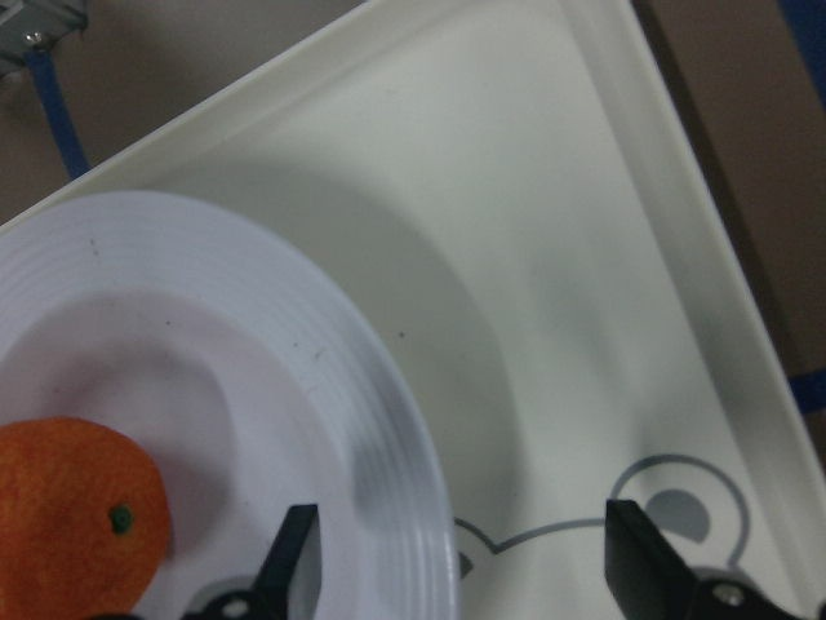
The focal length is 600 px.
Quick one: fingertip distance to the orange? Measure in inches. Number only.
4.4

